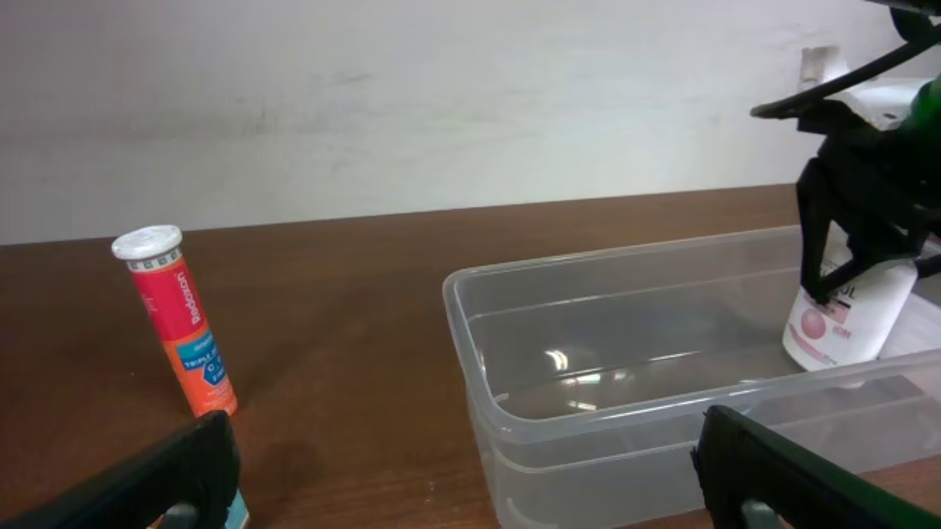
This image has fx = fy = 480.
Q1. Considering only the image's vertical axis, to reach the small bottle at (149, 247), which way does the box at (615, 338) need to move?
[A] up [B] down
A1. [A] up

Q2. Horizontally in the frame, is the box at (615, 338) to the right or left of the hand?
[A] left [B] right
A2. [B] right

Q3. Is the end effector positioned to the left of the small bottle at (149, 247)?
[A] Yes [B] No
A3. [B] No

